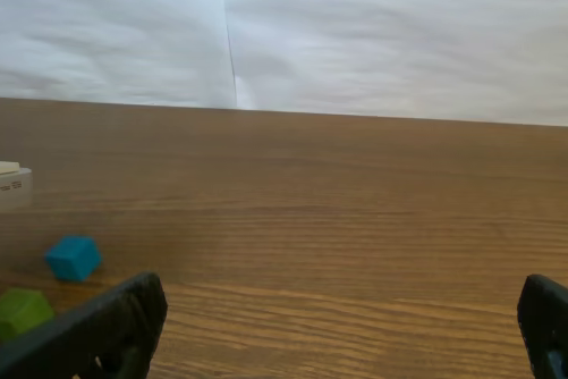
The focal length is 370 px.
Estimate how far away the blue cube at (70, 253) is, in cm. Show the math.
Actual span ~ 3.8 cm
Edge pixels: (60, 241), (89, 275)
Apparent span = sqrt((89 - 60)**2 + (275 - 241)**2) = 45 px
Depth = focal length * actual span / apparent span = 370 * 3.8 / 45 = 31.2 cm
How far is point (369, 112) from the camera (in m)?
0.63
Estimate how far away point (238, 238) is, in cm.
37.0
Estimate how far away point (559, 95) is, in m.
0.58
